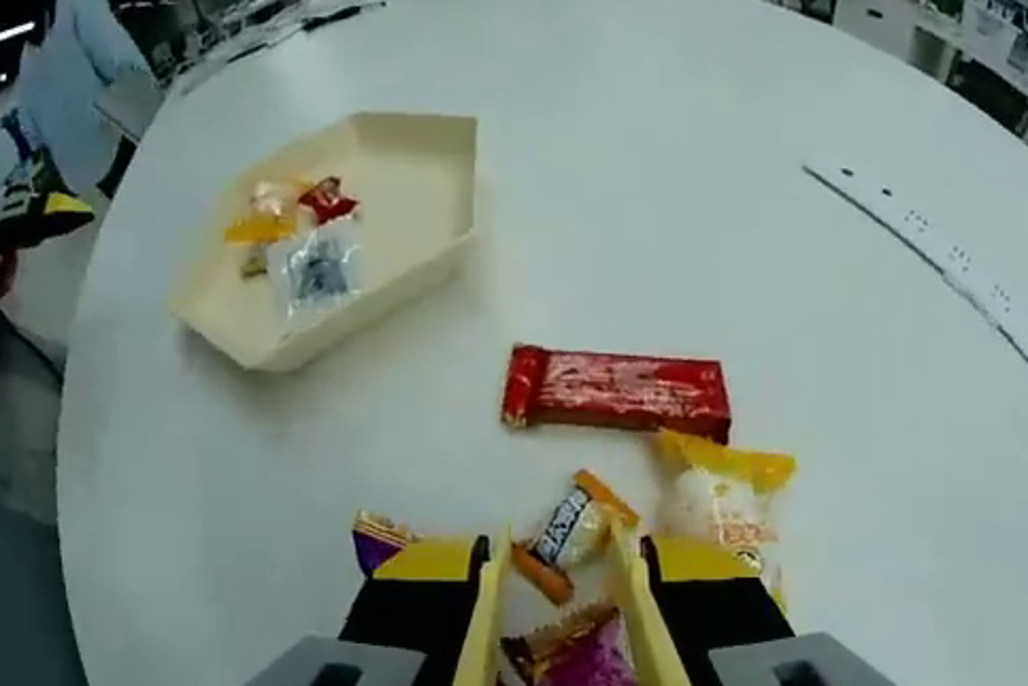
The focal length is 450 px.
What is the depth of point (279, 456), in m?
0.164
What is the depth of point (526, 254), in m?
0.226
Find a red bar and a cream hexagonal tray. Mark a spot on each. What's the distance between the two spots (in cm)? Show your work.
Red bar: at (579, 388), depth ≈ 16.6 cm
Cream hexagonal tray: at (403, 165), depth ≈ 27.6 cm
Gap across the image ≈ 18.0 cm
Depth gap = 27.6 − 16.6 = 11.0 cm
Straight-line distance = √(gap across the image² + depth gap²) = √(18.0² + 11.0²) = 21.1 cm
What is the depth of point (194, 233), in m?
0.271
